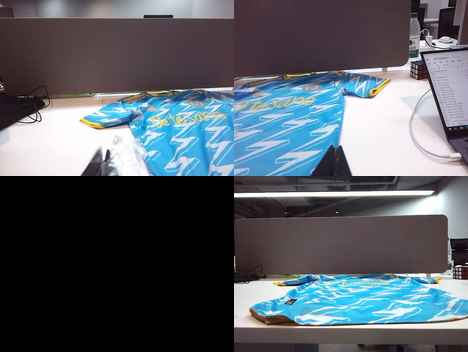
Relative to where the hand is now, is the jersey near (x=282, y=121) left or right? Going by the photo, left.
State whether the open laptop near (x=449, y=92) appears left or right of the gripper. I'm going with right.
